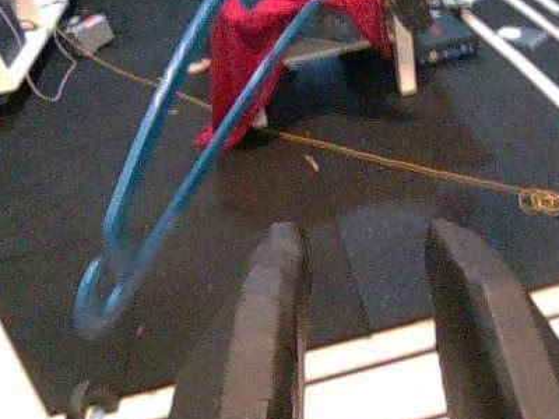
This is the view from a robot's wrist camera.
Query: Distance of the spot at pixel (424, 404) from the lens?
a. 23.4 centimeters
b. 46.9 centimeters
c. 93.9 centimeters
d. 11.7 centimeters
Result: c
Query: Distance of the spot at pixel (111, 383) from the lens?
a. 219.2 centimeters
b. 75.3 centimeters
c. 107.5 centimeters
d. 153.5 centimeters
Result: c
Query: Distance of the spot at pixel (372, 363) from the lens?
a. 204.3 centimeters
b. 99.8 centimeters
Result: b
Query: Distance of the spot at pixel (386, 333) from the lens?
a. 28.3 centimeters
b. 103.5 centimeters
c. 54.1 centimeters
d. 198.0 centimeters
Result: b
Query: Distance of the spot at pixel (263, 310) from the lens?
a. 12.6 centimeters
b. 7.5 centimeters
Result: b
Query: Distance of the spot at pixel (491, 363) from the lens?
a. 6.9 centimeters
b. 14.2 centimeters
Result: a
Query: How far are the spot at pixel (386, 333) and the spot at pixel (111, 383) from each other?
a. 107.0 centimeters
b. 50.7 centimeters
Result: b
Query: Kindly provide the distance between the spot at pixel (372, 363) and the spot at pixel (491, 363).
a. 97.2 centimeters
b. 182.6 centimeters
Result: a
